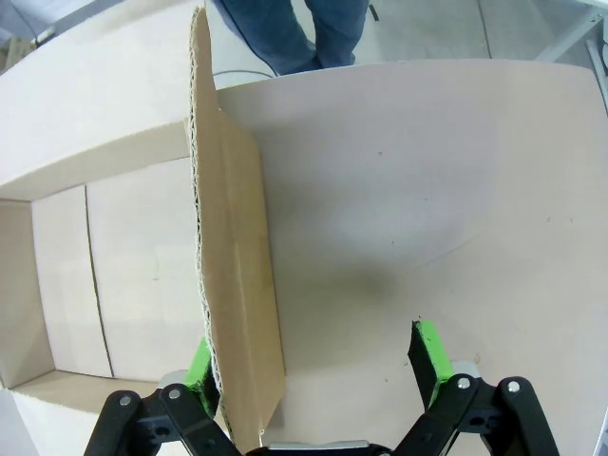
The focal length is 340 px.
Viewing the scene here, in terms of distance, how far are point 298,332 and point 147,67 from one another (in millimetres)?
273

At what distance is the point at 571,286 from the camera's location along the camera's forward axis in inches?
11.28

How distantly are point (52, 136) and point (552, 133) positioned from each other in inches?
19.70

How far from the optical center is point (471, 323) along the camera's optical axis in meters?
0.304

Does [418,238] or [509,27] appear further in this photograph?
[509,27]

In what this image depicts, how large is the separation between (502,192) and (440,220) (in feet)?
0.237

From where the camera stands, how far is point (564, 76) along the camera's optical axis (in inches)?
11.06

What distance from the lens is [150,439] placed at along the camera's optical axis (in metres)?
0.096

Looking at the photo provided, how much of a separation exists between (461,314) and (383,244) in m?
0.105

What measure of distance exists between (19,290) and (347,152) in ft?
1.459

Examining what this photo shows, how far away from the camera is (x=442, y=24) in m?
1.097

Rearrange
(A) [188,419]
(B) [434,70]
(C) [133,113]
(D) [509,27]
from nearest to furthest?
(A) [188,419] → (C) [133,113] → (B) [434,70] → (D) [509,27]

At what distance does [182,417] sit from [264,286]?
0.204 metres

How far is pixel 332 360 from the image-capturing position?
323 millimetres

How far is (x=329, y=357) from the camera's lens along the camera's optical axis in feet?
1.061

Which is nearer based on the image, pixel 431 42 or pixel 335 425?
pixel 335 425

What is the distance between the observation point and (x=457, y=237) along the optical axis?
30.5 centimetres

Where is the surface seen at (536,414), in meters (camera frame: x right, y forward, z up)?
(0.070, 0.077, -0.055)

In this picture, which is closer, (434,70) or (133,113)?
(133,113)

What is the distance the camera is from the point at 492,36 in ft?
3.505

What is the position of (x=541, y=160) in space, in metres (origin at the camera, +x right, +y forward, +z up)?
(0.245, 0.290, 0.078)

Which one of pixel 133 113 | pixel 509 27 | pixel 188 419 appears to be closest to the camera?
pixel 188 419

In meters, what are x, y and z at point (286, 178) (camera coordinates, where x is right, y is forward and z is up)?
(-0.018, 0.325, 0.055)
